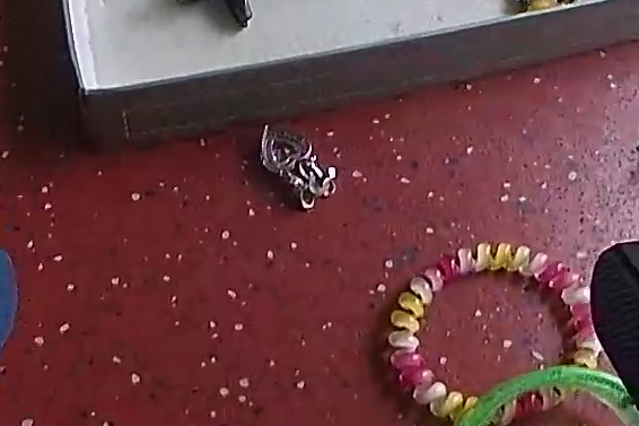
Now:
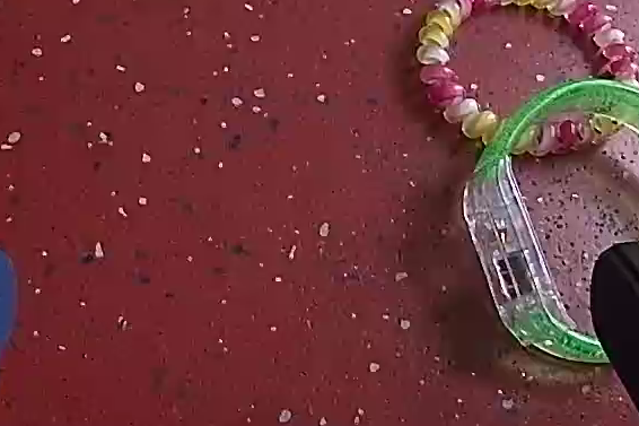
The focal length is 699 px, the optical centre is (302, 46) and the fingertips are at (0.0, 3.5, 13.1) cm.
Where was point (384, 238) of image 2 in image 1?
out of view
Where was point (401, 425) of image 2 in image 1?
out of view
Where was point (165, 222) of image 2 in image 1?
out of view
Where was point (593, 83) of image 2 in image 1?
[554, 364]
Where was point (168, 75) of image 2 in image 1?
[161, 366]
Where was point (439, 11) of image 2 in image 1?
[410, 292]
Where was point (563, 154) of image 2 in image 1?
[526, 417]
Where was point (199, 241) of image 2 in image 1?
out of view
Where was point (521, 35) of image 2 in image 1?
[490, 300]
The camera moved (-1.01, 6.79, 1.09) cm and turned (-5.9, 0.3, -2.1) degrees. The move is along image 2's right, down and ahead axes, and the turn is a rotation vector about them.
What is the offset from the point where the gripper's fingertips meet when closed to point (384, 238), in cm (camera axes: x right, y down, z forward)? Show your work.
In image 1: out of view, so can't triangulate
Depth: about 17.1 cm
Right of the camera: about 2.1 cm
Down from the camera: about 4.9 cm
From the fingertips = (right, down, depth) - fingertips = (2.1, 4.9, 17.1) - (0.0, 3.5, 13.1) = (2.1, 1.4, 4.0) cm
Between the fingers? no
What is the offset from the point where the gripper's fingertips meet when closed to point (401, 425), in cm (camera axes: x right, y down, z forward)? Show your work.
In image 1: out of view, so can't triangulate
Depth: about 14.3 cm
Right of the camera: about 2.3 cm
Down from the camera: about 8.7 cm
From the fingertips = (right, down, depth) - fingertips = (2.3, 8.7, 14.3) - (0.0, 3.5, 13.1) = (2.3, 5.2, 1.2) cm
Between the fingers? no
